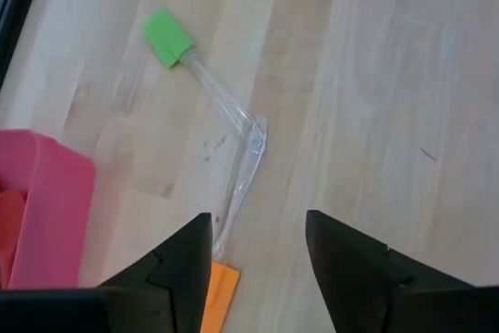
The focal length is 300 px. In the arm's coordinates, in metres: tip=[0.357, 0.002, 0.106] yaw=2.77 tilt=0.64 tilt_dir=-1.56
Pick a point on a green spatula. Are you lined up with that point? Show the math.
Green spatula: pixel (169, 37)
Spot straight below the gripper: (286, 232)
Gap right in the picture ≈ -0.099 m
Gap up in the picture ≈ 0.178 m
Picture right, in the arm's axes = (cos(yaw), sin(yaw)) = (cos(2.77), sin(2.77)) = (-0.932, 0.363)
Picture up, in the arm's axes = (-sin(yaw), cos(yaw)) = (-0.363, -0.932)
Move = gap right × picture right + gap up × picture up = -0.099 × (-0.932, 0.363) + 0.178 × (-0.363, -0.932) = (0.028, -0.202) m
Goal = tip + move = (0.357, 0.002) + (0.028, -0.202) = (0.385, -0.200) m
Distance to move = √(0.028² + (-0.202)²) = 0.204 m
Lined up (within 0.02 m)? 0.204 ≥ 0.02, so no
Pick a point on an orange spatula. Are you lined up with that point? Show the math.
Orange spatula: pixel (222, 295)
Spot straight below the gripper: (286, 232)
Gap right in the picture ≈ -0.051 m
Gap up in the picture ≈ -0.047 m
Picture right, in the arm's axes = (cos(yaw), sin(yaw)) = (cos(2.77), sin(2.77)) = (-0.932, 0.363)
Picture up, in the arm's axes = (-sin(yaw), cos(yaw)) = (-0.363, -0.932)
Move = gap right × picture right + gap up × picture up = -0.051 × (-0.932, 0.363) + (-0.047) × (-0.363, -0.932) = (0.065, 0.025) m
Goal = tip + move = (0.357, 0.002) + (0.065, 0.025) = (0.422, 0.027) m
Distance to move = √(0.065² + 0.025²) = 0.070 m
Lined up (within 0.02 m)? 0.070 ≥ 0.02, so no
